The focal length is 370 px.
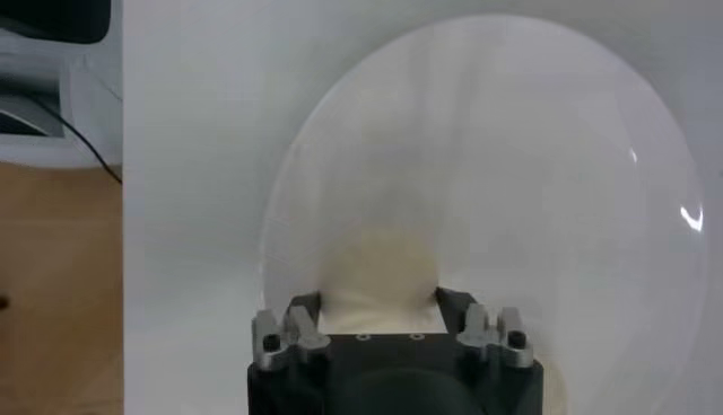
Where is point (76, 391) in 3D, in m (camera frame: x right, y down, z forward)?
(-0.708, 0.437, 0.905)

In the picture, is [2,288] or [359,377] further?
[2,288]

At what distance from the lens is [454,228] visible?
0.834 ft

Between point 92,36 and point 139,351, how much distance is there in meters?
0.664

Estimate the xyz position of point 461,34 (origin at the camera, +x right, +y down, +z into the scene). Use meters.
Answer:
(0.059, -0.109, 0.225)

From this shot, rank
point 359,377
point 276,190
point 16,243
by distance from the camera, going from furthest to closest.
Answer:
point 16,243 → point 276,190 → point 359,377

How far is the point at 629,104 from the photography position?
0.250m

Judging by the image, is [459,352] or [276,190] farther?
[276,190]

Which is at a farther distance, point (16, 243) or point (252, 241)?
point (16, 243)

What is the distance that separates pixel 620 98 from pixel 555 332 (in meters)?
0.170

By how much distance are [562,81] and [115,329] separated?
3.512ft

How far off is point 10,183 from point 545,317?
111.2 cm

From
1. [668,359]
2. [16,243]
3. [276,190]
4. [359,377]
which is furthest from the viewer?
[16,243]

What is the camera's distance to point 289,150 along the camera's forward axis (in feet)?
0.716

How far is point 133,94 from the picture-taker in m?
0.220

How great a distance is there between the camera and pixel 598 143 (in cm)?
26.1

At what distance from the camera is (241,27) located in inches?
8.99

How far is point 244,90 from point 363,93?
0.075 meters

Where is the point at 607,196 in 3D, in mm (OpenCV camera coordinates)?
(177, -13, 269)

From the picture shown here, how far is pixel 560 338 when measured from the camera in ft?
0.894

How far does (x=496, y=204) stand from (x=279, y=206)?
0.147 m

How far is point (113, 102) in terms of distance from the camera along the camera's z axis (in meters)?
0.667

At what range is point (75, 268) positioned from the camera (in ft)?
2.903
